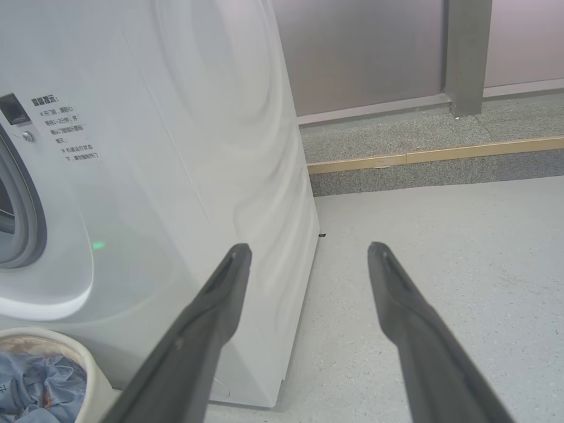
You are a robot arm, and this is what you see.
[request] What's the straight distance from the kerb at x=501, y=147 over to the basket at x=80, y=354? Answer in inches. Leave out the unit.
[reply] 38.0
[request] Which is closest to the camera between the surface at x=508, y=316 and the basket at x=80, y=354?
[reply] basket at x=80, y=354
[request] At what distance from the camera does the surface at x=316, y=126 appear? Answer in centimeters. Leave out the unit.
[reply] 111.9
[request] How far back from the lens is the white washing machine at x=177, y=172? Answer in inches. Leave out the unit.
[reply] 10.6
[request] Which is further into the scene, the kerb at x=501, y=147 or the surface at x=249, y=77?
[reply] kerb at x=501, y=147
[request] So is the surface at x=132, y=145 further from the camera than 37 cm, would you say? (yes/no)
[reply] No.
